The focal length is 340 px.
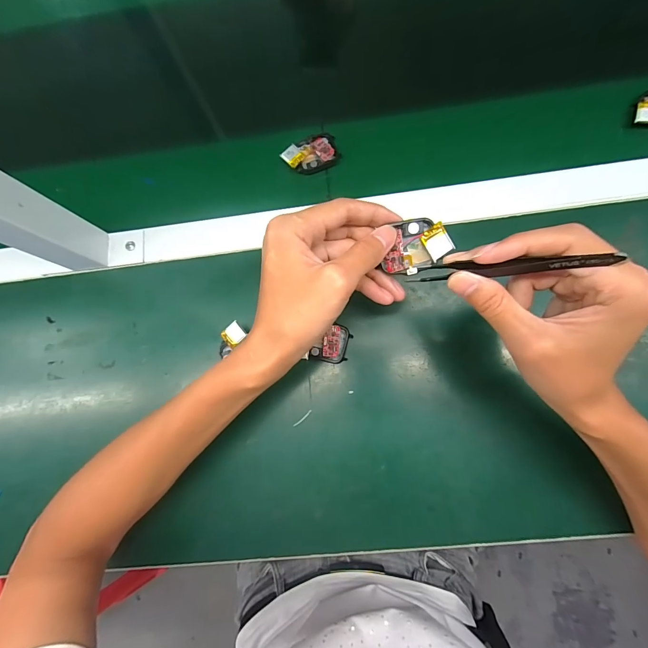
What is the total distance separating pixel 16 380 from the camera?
0.355 metres

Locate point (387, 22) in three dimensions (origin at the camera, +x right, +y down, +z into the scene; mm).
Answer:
(250, -1196, 1333)

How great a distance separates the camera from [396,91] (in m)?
1.493

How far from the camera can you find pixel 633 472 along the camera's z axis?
0.753 feet

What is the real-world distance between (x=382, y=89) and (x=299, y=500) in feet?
5.629

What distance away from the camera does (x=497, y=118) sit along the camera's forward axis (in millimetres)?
403

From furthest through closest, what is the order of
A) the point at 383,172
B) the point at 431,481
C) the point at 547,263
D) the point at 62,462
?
the point at 383,172 → the point at 62,462 → the point at 431,481 → the point at 547,263

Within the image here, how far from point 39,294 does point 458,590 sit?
627mm

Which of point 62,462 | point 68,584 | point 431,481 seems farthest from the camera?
point 62,462

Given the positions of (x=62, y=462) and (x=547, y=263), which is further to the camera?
(x=62, y=462)

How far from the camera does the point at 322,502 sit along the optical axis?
1.031 ft

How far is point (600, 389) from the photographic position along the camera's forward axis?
20.8 cm

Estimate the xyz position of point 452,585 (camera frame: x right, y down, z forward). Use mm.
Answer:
(168, 342, 439)

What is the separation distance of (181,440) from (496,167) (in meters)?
0.466

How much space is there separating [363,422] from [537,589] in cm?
98.1

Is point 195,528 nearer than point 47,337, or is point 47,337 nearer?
point 195,528

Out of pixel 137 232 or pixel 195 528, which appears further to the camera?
pixel 137 232

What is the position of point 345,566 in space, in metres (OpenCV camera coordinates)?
(0.028, 0.318, 0.441)

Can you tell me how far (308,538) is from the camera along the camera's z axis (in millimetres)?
311

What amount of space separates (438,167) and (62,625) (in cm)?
58.6

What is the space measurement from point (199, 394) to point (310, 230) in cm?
13.4

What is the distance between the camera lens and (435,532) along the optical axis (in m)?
0.300

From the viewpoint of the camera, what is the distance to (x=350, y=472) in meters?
0.315
